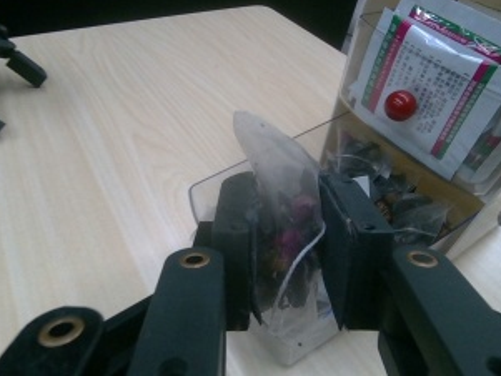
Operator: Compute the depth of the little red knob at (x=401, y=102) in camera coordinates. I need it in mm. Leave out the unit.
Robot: 200
